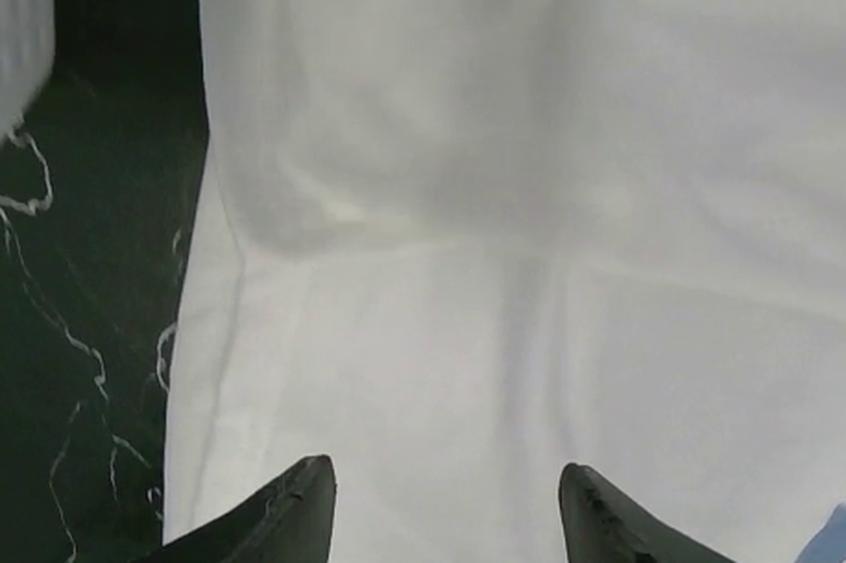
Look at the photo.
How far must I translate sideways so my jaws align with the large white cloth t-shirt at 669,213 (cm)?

right 6.0

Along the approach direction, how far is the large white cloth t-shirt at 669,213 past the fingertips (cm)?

8.5

